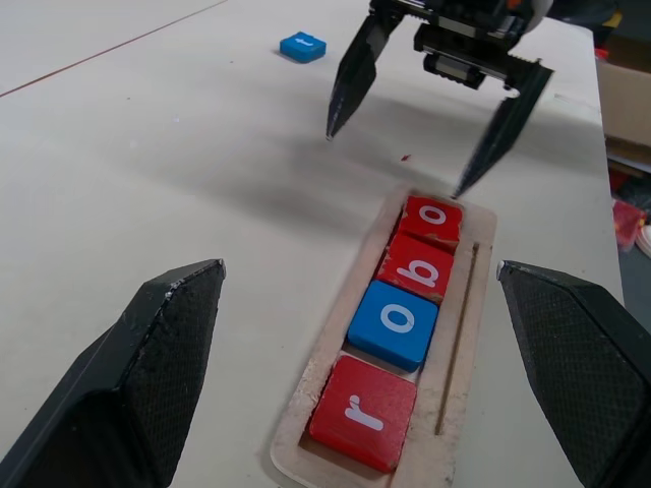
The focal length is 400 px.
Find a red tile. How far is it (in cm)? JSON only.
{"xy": [360, 419], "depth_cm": 13.7}
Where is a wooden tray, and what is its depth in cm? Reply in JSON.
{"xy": [301, 458], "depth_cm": 13.2}
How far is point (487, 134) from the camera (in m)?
0.19
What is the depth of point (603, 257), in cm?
21.8
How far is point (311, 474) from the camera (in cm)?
12.9
